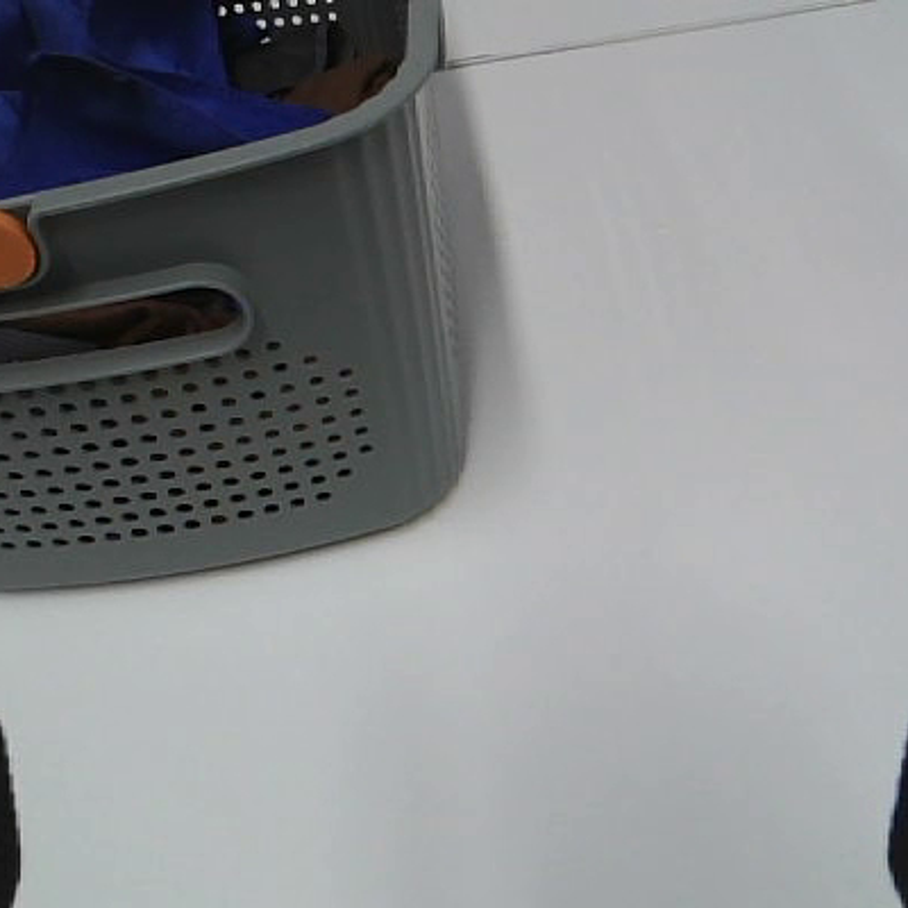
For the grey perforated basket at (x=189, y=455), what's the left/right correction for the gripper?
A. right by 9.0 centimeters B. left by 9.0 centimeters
B. left by 9.0 centimeters
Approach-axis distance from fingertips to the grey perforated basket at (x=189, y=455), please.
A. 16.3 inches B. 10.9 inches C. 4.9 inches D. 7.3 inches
B. 10.9 inches
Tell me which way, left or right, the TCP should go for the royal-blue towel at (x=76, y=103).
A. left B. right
A. left
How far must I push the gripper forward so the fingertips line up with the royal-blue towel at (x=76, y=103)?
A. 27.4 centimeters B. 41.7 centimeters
B. 41.7 centimeters
